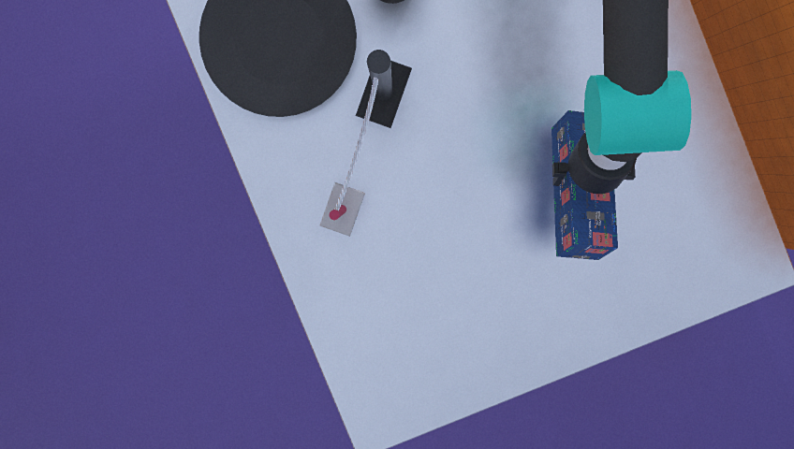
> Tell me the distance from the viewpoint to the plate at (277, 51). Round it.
5 feet
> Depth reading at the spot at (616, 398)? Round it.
7 feet
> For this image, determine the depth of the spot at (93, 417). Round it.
7 feet
